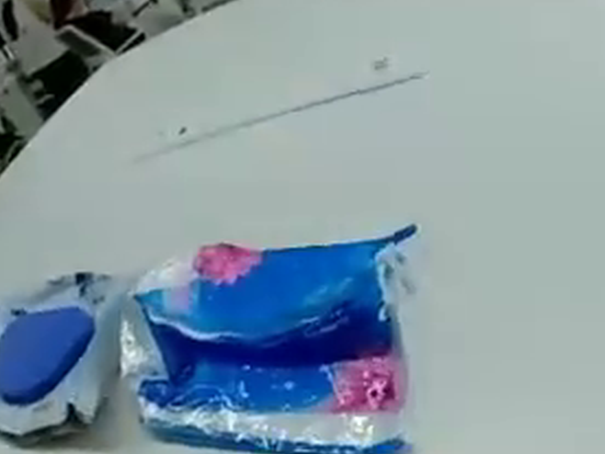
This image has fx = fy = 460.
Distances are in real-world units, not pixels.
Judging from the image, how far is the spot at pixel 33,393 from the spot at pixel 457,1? 520 mm
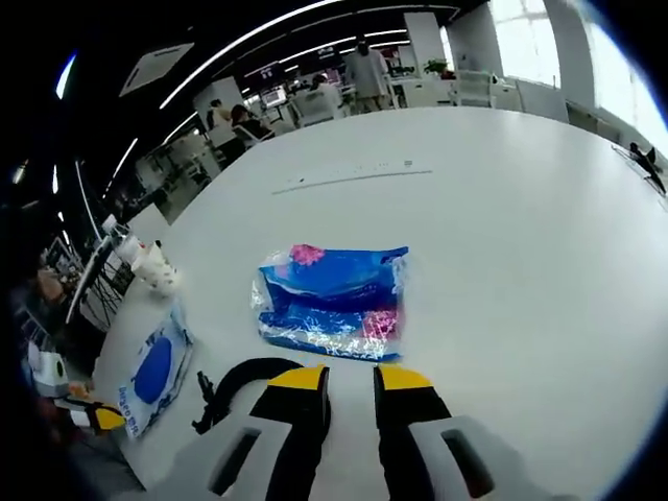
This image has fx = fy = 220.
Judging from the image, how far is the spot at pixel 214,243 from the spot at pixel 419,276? 340 mm
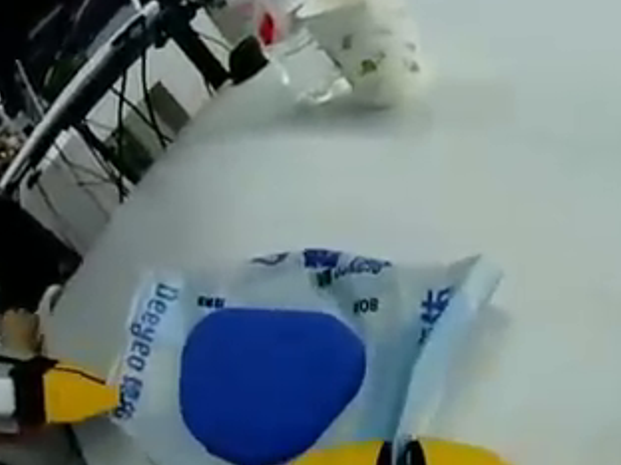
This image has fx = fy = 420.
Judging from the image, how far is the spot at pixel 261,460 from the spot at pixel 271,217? 150 mm
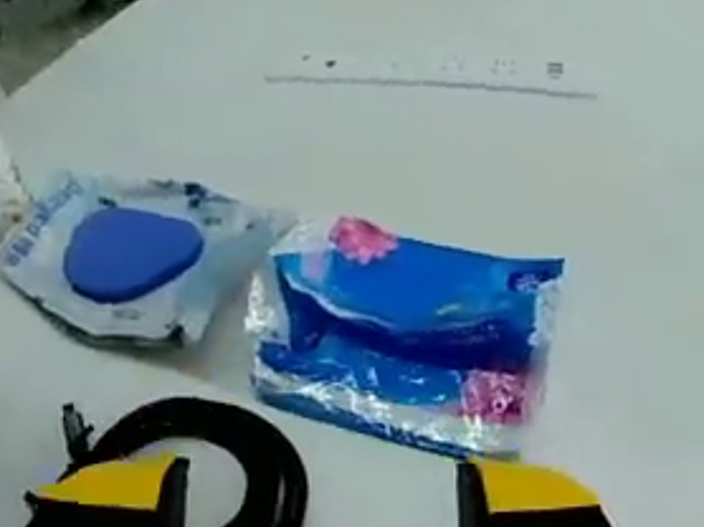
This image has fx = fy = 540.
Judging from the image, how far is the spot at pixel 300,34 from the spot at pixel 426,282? 374 mm
